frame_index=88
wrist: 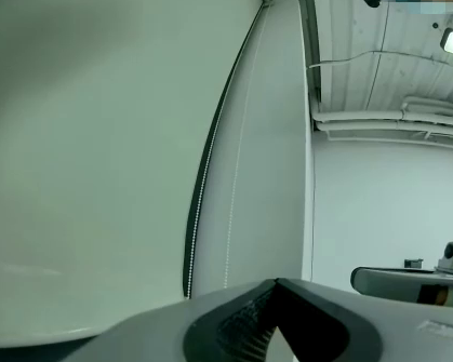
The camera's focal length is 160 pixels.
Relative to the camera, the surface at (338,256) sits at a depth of forty-eight inches.
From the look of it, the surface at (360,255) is forty-four inches from the camera.
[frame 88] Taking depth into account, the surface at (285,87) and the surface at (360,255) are sixty-five inches apart.
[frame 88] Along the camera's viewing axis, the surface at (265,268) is ten inches out.
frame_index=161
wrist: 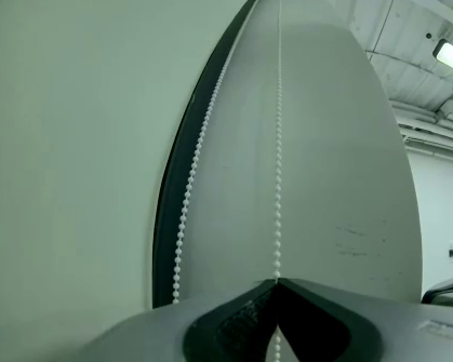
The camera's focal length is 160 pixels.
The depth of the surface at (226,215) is six inches.
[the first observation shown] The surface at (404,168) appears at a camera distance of forty-four inches.
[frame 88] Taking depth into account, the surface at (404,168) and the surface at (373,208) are twenty-five inches apart.
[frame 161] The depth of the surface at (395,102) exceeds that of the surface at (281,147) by thirty-eight inches.
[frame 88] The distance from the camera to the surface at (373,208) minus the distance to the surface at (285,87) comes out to thirty-two inches.
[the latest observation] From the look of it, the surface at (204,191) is six inches from the camera.
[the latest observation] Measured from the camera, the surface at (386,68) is thirty-seven inches away.
